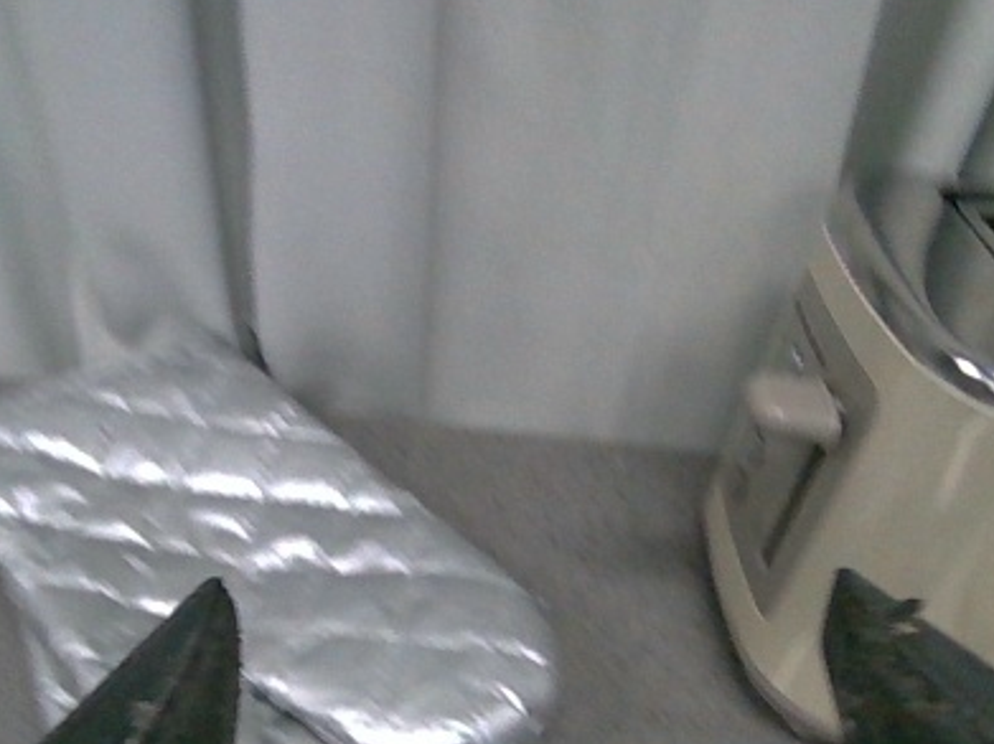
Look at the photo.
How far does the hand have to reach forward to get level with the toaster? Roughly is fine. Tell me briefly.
185 mm.
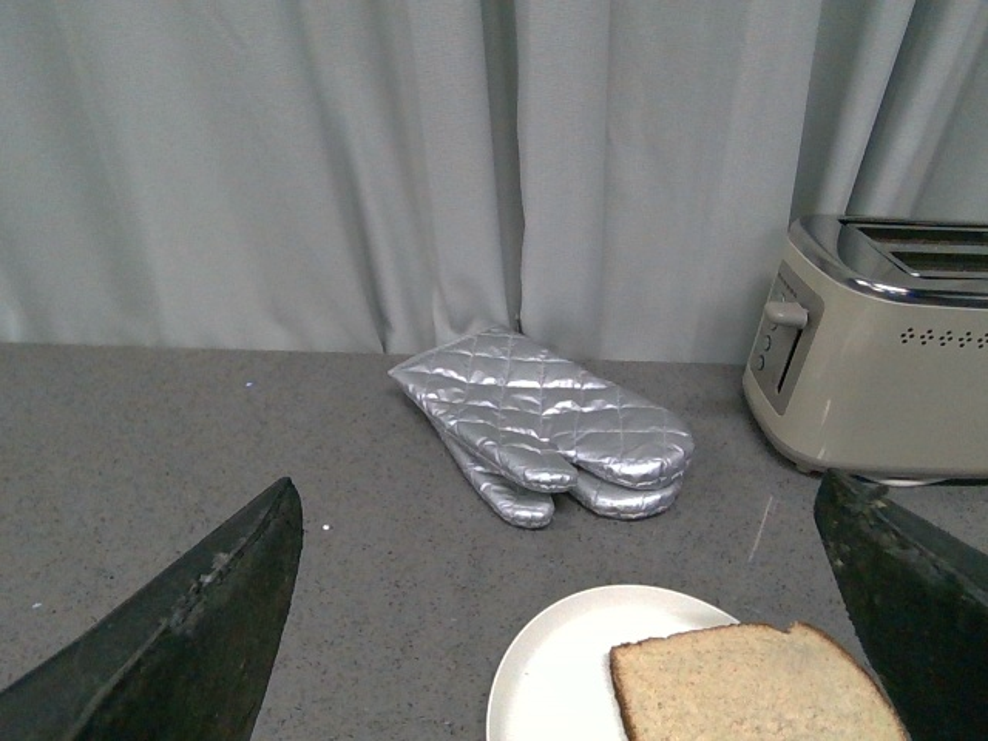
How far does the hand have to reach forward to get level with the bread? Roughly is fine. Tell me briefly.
142 mm.
